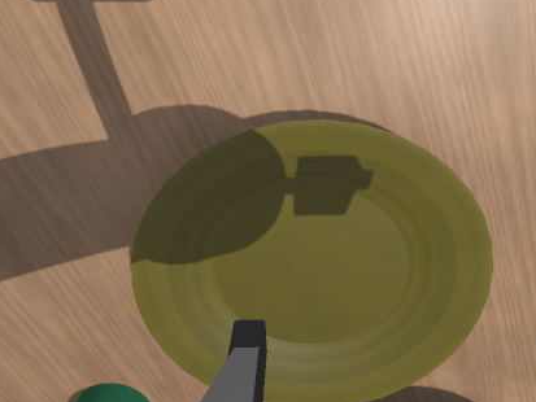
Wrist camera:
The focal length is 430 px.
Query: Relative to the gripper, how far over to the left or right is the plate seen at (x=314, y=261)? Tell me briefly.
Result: About 0.9 inches left.
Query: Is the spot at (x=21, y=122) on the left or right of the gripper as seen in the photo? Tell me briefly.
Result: The spot at (x=21, y=122)? left.
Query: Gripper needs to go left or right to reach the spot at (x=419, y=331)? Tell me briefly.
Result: Right, no doubt.
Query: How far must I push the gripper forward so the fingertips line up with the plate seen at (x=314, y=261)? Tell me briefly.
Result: 4.9 inches ahead.
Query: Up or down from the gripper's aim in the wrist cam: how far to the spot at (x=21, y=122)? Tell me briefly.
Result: 1.1 inches up relative to the gripper axis.
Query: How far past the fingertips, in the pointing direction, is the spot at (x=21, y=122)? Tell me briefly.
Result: Still 5.0 inches.
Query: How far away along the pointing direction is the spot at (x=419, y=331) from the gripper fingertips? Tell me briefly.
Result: 4.7 inches in the pointing direction.
